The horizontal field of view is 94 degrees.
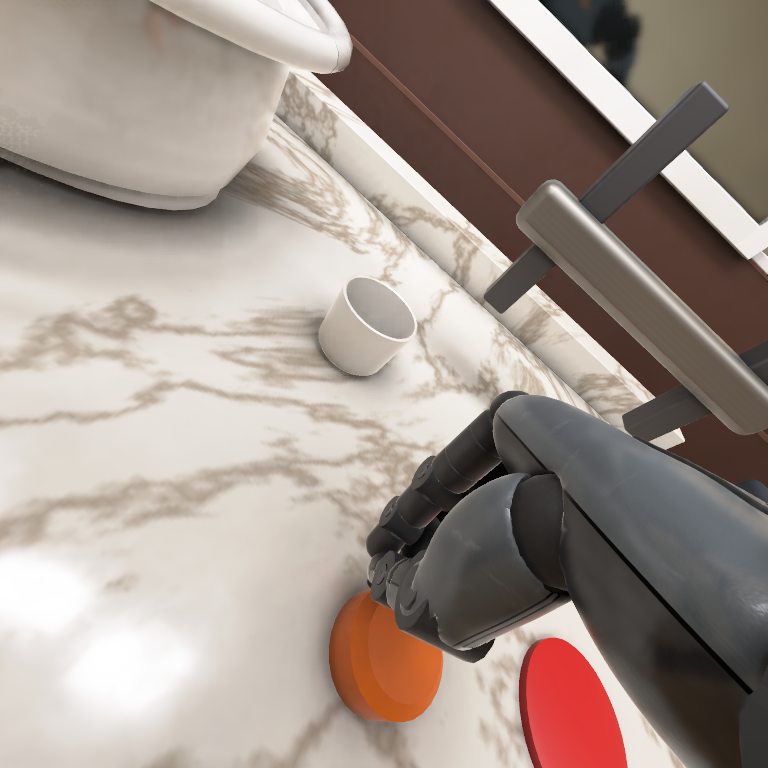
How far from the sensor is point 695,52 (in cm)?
47.6

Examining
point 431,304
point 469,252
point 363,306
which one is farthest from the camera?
point 469,252

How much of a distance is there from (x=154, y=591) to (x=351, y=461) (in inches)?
5.06

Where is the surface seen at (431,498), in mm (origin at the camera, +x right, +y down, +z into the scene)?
(20, 48, 150)

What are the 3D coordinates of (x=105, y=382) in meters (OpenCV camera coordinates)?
(-0.149, -0.001, 0.192)

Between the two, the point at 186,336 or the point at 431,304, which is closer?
the point at 186,336

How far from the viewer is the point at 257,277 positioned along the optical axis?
30.6 centimetres

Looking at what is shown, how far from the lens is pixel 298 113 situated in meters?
0.517

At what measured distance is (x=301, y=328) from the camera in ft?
0.988

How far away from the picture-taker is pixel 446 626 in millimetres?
92

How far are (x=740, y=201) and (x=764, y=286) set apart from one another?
149mm

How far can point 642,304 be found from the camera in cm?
26.6

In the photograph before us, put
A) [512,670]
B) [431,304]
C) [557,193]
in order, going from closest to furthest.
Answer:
[512,670] < [557,193] < [431,304]

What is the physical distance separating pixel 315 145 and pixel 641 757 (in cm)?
72.9

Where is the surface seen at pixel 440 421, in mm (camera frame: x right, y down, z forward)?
(53, 35, 335)

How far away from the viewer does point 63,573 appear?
0.143 m

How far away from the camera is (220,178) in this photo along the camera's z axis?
28.0 cm

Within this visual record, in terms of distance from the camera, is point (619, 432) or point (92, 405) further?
point (92, 405)

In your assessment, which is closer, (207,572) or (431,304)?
(207,572)

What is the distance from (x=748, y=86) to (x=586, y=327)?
0.376m

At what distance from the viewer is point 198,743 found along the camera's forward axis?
13.7cm

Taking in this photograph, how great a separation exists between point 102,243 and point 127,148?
0.207 feet

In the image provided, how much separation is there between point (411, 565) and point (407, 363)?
0.257m
